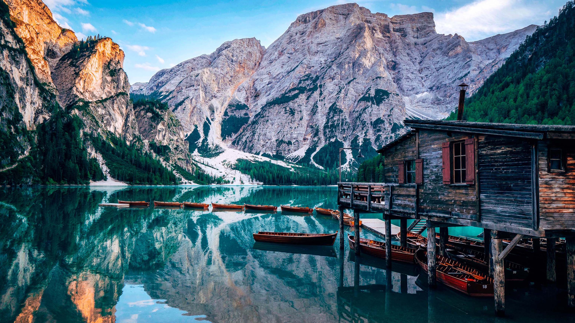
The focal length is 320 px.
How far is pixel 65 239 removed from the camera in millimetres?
36688

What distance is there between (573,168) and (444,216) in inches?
264

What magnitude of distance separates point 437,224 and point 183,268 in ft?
67.2

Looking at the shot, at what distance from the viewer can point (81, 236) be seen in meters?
39.2

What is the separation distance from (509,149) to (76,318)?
78.8ft

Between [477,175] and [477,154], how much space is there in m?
1.21

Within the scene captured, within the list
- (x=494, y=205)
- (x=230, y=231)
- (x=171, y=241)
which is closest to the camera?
(x=494, y=205)

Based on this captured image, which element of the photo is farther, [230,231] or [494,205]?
[230,231]

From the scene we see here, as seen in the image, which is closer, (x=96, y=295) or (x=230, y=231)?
(x=96, y=295)

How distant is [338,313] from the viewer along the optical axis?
18.0 m

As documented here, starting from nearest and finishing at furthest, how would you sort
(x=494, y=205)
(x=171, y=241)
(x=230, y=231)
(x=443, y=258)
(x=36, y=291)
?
(x=494, y=205) < (x=36, y=291) < (x=443, y=258) < (x=171, y=241) < (x=230, y=231)

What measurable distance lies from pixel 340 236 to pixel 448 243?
11.0 m

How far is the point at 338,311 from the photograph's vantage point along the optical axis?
1839 centimetres

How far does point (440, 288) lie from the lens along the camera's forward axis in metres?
21.5

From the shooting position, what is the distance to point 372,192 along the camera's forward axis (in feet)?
92.6

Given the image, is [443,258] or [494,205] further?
[443,258]

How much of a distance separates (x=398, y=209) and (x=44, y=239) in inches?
1522

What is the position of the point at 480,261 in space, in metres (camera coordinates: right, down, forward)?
(13.99, 7.28, 22.84)

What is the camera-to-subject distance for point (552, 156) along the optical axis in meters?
15.2

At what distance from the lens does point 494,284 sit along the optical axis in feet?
54.0

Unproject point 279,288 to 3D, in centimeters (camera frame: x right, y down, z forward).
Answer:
(-60, 902, 2231)

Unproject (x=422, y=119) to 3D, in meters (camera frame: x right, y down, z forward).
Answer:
(8.85, -2.74, 20.64)

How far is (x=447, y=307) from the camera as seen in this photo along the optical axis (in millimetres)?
18594
